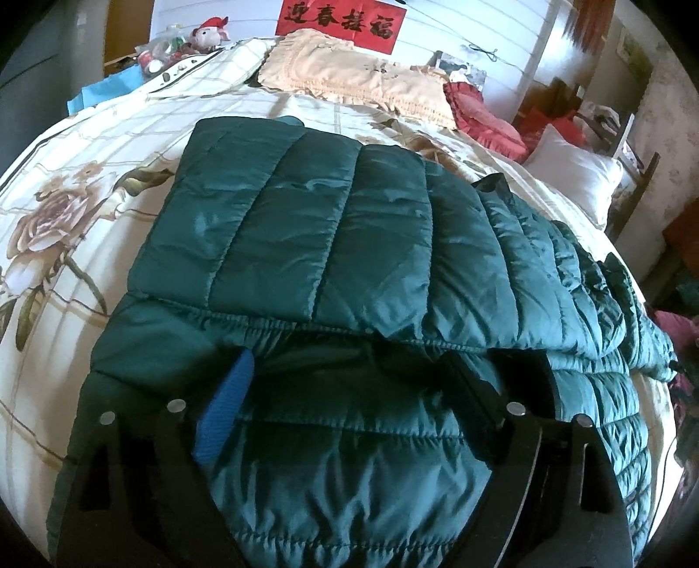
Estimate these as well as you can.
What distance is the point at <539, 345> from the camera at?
11.8 cm.
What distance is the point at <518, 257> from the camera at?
13.8 cm.
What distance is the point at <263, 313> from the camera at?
10.5 cm.
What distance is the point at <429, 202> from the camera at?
14.9 cm.
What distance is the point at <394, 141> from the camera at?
37.8 cm.
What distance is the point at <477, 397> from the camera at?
7.7 cm.
